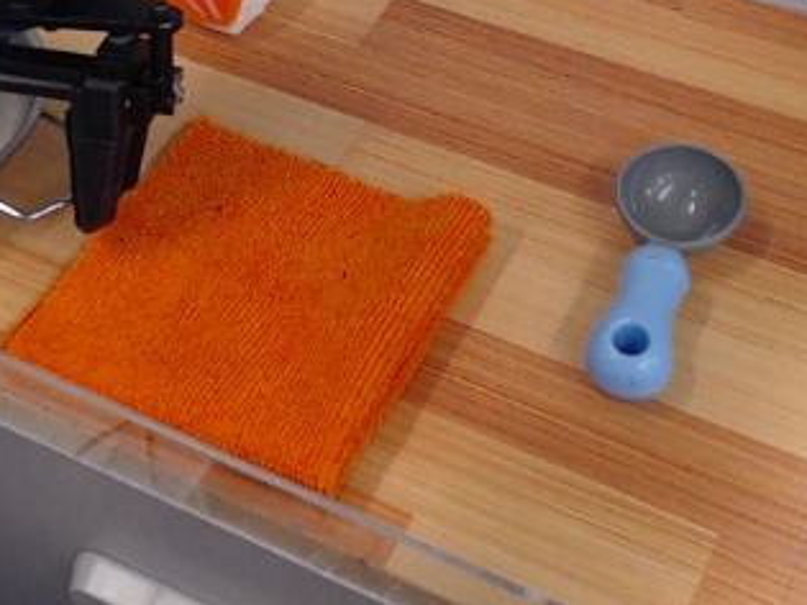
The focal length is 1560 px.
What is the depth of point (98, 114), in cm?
41.5
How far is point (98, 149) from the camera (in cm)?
42.1
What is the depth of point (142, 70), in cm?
42.3
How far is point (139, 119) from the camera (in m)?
0.442
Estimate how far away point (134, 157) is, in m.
0.449
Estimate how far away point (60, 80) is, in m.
0.423
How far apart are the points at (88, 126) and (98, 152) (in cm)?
0.8
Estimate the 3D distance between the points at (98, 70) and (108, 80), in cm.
0.5
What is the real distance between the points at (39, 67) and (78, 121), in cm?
1.9
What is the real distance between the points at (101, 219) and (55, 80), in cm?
4.1
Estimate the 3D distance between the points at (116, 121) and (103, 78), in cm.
1.2
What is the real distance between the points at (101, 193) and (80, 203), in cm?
0.8
